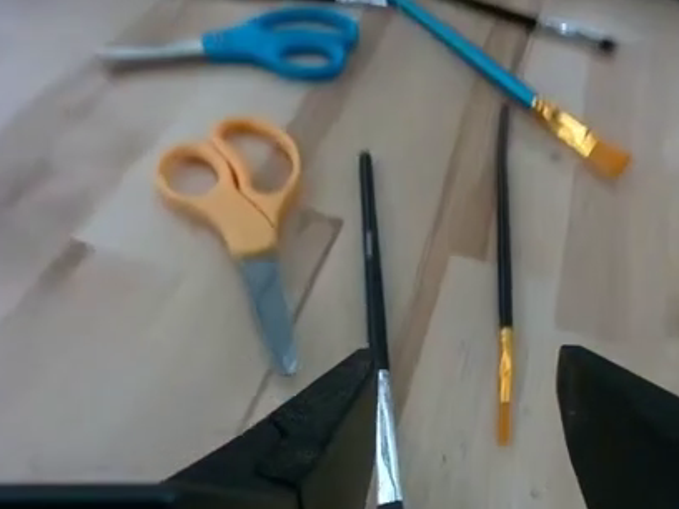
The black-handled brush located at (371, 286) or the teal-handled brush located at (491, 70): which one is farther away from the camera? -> The teal-handled brush.
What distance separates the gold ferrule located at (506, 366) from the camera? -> 17.5cm.
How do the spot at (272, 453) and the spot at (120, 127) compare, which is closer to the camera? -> The spot at (272, 453).
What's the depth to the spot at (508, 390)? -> 17.0cm.
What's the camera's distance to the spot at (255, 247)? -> 19.8cm.
